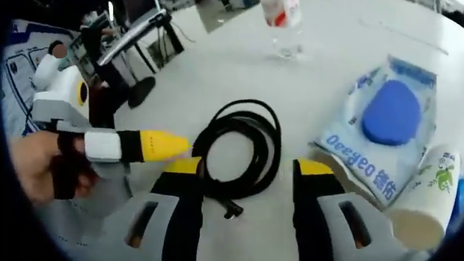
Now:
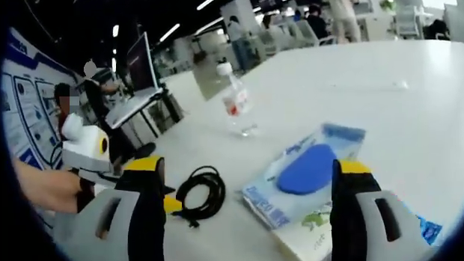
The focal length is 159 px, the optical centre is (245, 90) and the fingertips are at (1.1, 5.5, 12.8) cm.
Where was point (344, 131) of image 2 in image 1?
[415, 71]
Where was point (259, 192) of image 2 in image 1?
[345, 144]
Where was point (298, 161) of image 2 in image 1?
[379, 98]
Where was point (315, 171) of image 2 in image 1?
[403, 114]
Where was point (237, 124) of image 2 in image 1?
[278, 43]
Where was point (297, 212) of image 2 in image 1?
[402, 174]
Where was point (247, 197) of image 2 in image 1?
[333, 153]
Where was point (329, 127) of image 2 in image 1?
[397, 63]
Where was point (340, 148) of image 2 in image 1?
[416, 89]
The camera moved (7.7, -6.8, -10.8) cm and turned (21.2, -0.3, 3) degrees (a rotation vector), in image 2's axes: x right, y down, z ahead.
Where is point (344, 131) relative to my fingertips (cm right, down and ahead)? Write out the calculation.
Same point in image 1: (415, 71)
Lens distortion: too large to triangulate
Depth ≈ 24.0 cm
Right of the camera ≈ 17.8 cm
Down from the camera ≈ 7.4 cm
Offset = (right, down, depth) - fingertips = (17.8, 7.4, 24.0) - (1.1, 5.5, 12.8) = (16.7, 1.9, 11.2) cm
Between the fingers? no
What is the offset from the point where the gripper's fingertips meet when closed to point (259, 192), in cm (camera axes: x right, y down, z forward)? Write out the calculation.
Same point in image 1: (345, 144)
Lens distortion: too large to triangulate
Depth ≈ 20.3 cm
Right of the camera ≈ 2.1 cm
Down from the camera ≈ 15.4 cm
Offset = (right, down, depth) - fingertips = (2.1, 15.4, 20.3) - (1.1, 5.5, 12.8) = (1.0, 9.9, 7.5) cm
Between the fingers? no
